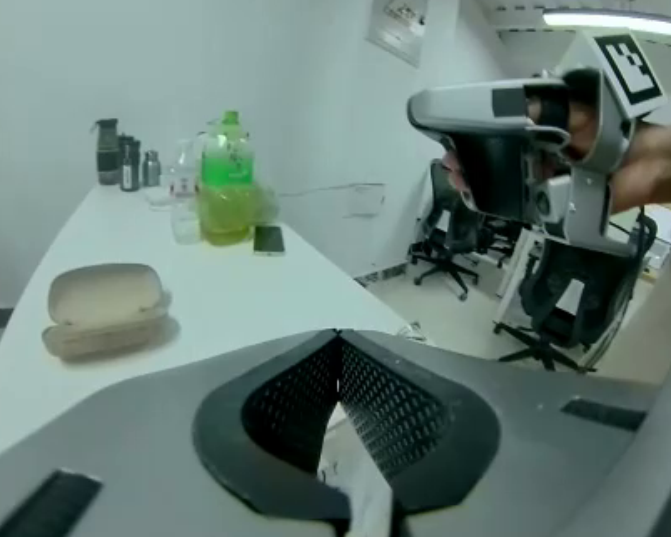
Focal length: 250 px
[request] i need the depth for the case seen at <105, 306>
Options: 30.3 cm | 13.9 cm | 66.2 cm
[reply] 30.3 cm
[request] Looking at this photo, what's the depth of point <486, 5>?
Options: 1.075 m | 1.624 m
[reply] 1.624 m
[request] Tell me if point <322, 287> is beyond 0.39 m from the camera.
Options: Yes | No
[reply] Yes
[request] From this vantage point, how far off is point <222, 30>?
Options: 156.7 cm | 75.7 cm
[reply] 75.7 cm
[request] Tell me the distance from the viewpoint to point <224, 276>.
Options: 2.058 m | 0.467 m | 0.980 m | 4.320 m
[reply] 0.467 m
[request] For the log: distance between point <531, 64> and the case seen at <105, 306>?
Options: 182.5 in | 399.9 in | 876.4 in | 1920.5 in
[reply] 182.5 in
